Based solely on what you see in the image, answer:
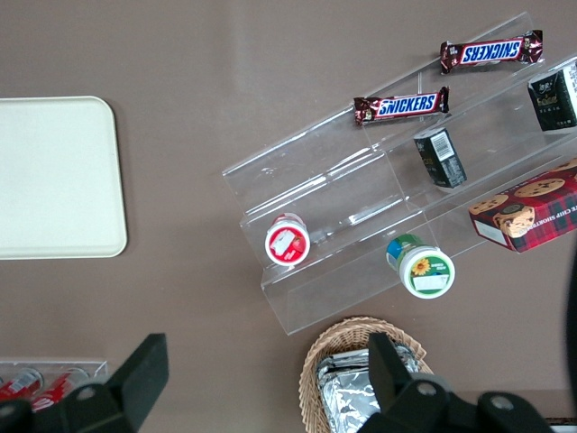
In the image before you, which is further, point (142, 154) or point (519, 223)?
point (142, 154)

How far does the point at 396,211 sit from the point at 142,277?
1.391ft

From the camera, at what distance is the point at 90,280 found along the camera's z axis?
23.42 inches

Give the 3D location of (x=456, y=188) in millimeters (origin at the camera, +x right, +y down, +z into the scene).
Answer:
(208, -33, 459)

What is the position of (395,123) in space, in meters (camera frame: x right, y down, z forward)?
(0.151, -0.135, 0.534)

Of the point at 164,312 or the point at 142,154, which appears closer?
the point at 142,154

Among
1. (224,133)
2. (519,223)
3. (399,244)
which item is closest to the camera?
(519,223)

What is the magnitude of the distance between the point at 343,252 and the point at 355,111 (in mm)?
213

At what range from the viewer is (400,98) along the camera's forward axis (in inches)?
19.51

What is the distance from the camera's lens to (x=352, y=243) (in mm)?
540

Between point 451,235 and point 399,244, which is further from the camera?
point 451,235

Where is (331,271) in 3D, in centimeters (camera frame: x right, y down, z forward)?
(5.8, 9.1, 56.0)

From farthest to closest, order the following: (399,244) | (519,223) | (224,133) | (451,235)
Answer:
(224,133) → (451,235) → (399,244) → (519,223)

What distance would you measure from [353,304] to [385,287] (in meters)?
0.064

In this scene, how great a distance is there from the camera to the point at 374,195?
0.561 metres

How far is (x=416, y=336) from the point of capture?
0.601m

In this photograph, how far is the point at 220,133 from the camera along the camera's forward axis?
1.797 ft

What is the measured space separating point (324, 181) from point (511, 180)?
278 millimetres

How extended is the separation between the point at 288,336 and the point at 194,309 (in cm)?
16.3

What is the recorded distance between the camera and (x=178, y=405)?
63.1 centimetres

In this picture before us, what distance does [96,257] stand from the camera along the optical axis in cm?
58.4

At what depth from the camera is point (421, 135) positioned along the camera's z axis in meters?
0.458

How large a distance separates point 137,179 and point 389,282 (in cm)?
41.2
